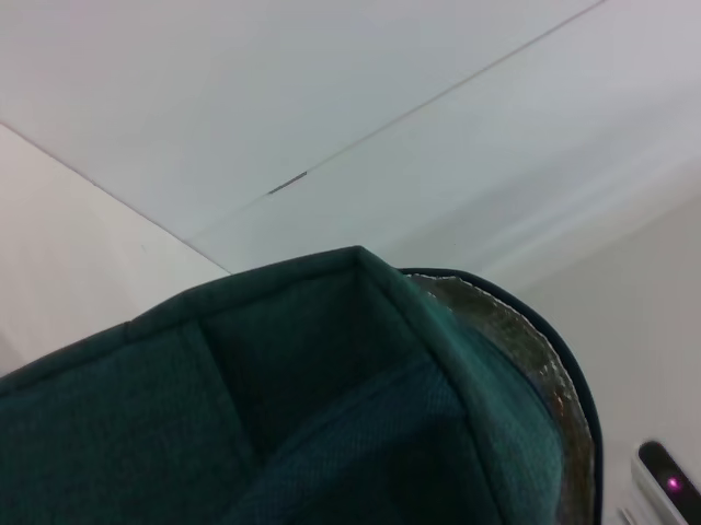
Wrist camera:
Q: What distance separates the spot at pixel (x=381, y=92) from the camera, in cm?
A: The depth is 59.0 cm.
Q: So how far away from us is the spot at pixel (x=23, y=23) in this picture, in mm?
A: About 376 mm.
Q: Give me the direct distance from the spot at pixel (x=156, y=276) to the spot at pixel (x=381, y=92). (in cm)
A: Just about 25.2 cm.
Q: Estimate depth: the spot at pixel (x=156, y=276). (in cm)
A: Estimated at 56.5 cm.
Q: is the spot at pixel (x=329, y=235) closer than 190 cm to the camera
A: Yes.
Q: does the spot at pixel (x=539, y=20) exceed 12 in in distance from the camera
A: Yes.
